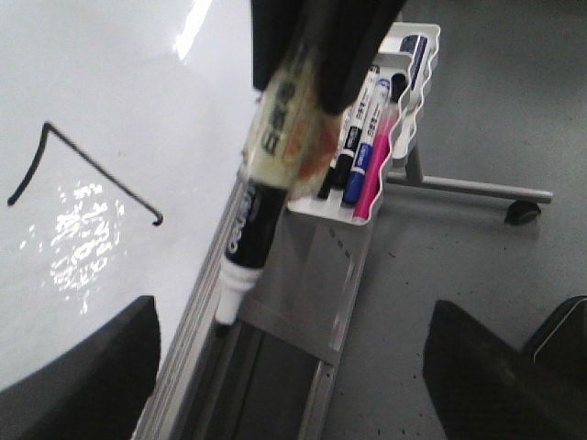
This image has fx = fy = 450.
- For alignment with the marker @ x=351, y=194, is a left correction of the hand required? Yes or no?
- No
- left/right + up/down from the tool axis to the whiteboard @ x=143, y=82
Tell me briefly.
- Jog 8.6 cm left and 4.4 cm up.
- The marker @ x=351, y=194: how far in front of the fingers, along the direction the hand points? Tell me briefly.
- Around 30.8 cm forward.
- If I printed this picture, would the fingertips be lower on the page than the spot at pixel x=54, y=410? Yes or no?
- No.
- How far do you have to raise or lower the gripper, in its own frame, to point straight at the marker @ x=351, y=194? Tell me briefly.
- The gripper should go 7.3 cm down.
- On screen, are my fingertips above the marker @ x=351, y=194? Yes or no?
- No.
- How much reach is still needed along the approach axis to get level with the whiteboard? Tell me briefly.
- Approximately 17.9 cm.
